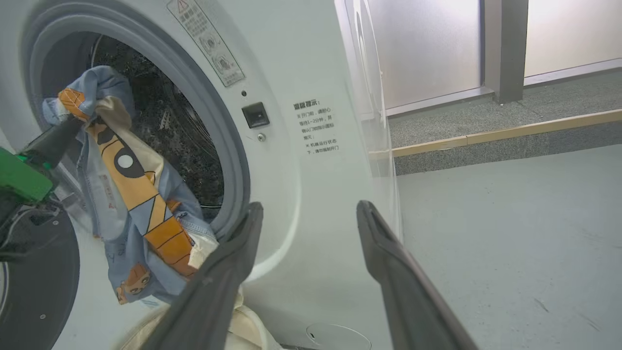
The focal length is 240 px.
What's the depth to the grey gasket near (229,136), in cm?
~24.6 cm
What's the length of the vector from the grey gasket near (229,136) to the clothes near (136,194), in cm?
~13.5 cm
Could you estimate how far the spot at pixel (470,313) is from the camera, in cm?
~43.5 cm
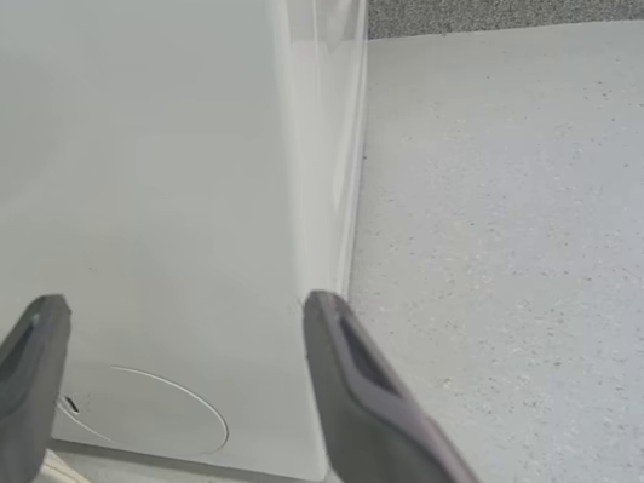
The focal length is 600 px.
What's the depth to the white washing machine near (139,96), in cm?
~18.1 cm
What's the length of the vector from the white washing machine near (139,96) to the spot at pixel (464,293), in cm?
~38.1 cm
Could you estimate how far the spot at pixel (594,377) is from the camera, in cm?
~46.1 cm
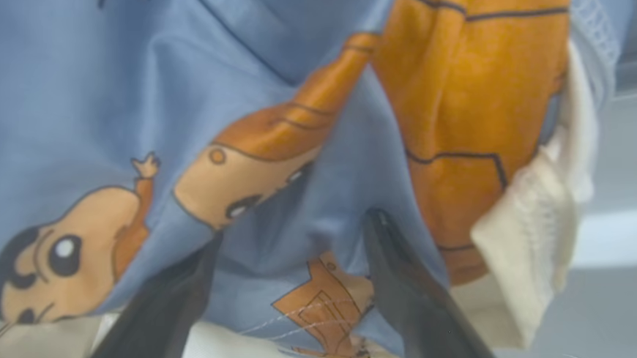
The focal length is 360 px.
What's the depth to the spot at pixel (624,264), in cm?
~13.1 cm
What's the length of the vector from the spot at pixel (624,264) to the spot at pixel (622,157), in cm?
~4.6 cm
Could you estimate how far the spot at pixel (549,344) is from the camera, in cm?
~20.0 cm
